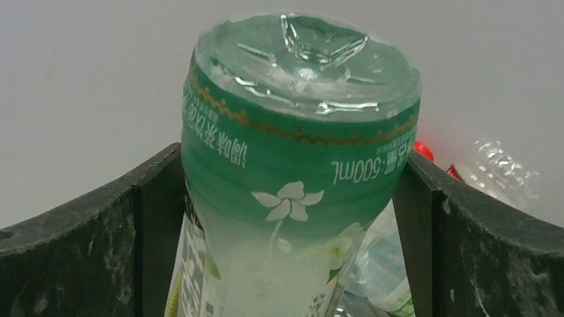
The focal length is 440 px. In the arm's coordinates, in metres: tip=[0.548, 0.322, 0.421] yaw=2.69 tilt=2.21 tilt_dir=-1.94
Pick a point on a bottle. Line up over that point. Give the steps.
Bottle: pixel (270, 134)
Spot straight below the gripper: (287, 151)
Error right in the image ≈ -0.004 m
Error up in the image ≈ -0.044 m, ignoring height (the point only appears above the landing spot because of the viewpoint)
Image right, in the arm's axes = (cos(yaw), sin(yaw)) = (cos(2.69), sin(2.69)) = (-0.900, 0.436)
Image up, in the arm's axes = (-sin(yaw), cos(yaw)) = (-0.436, -0.900)
Move = error right * image right + error up * image up = -0.004 * (-0.900, 0.436) + (-0.044) * (-0.436, -0.900) = (0.023, 0.038) m
Goal = tip + move = (0.548, 0.322) + (0.023, 0.038) = (0.571, 0.360) m
Length of the move = sqrt(0.023^2 + 0.038^2) = 0.044 m
Lined up before the move (within 0.02 m)? 0.044 >= 0.02, so no
